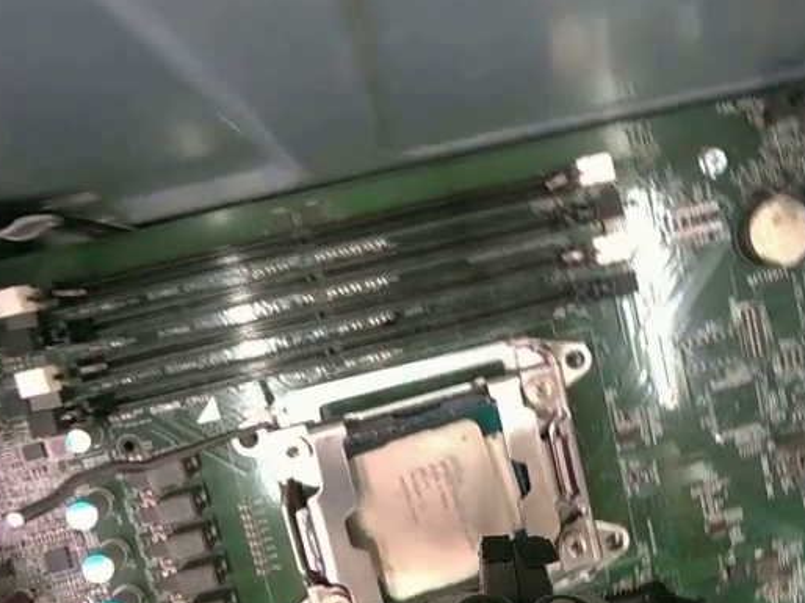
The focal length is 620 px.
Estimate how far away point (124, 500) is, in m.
0.170
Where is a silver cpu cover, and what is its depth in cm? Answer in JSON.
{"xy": [400, 483], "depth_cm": 16.9}
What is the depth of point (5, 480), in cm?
16.7
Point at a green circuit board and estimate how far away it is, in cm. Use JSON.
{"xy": [730, 354], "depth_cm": 18.4}
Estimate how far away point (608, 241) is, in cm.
16.0
